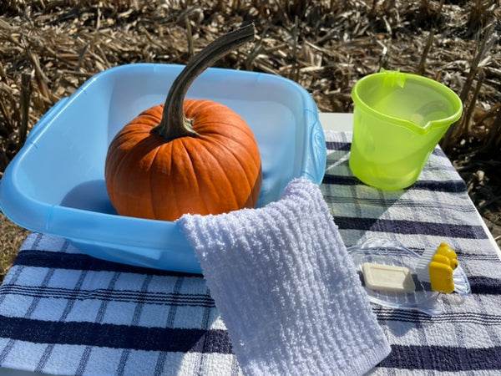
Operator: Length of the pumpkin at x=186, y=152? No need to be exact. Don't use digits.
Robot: Two hundred eighty-six millimetres.
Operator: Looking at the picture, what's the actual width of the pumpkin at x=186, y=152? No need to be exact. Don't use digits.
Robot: One hundred eighty-nine millimetres.
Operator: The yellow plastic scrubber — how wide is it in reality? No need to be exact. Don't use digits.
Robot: Fifty-two millimetres.
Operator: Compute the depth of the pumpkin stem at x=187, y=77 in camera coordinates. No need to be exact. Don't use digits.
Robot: Eight hundred sixty-four millimetres.
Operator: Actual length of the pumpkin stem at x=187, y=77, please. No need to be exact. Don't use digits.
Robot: One hundred seventy-six millimetres.
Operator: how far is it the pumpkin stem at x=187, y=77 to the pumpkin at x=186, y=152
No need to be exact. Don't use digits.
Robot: Ninety-five millimetres.
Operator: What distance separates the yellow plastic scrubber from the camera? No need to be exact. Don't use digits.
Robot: Eight hundred sixty-nine millimetres.
